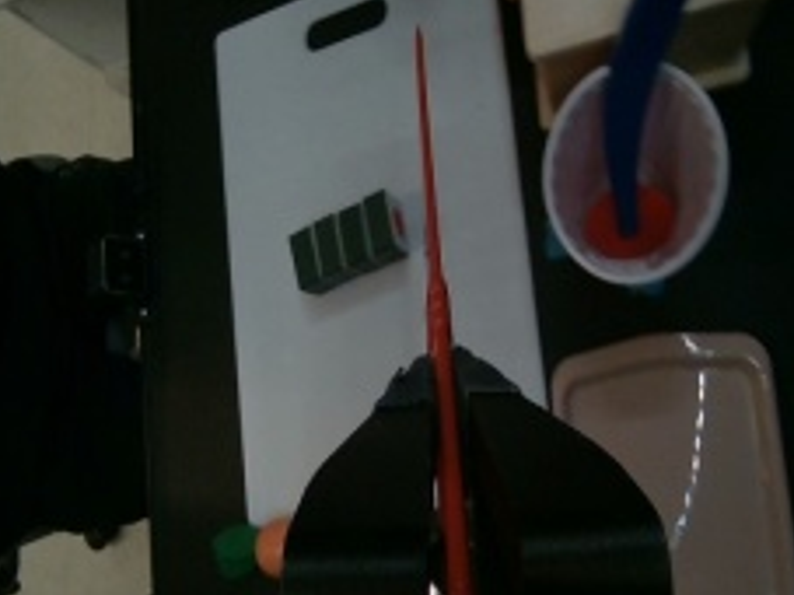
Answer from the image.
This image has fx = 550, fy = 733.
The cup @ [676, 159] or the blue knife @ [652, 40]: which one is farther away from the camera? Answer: The cup.
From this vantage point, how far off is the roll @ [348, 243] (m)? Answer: 0.445 metres.
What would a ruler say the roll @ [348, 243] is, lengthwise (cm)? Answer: 9.1 centimetres.
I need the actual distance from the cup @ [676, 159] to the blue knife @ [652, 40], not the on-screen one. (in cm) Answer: 8.0 centimetres.
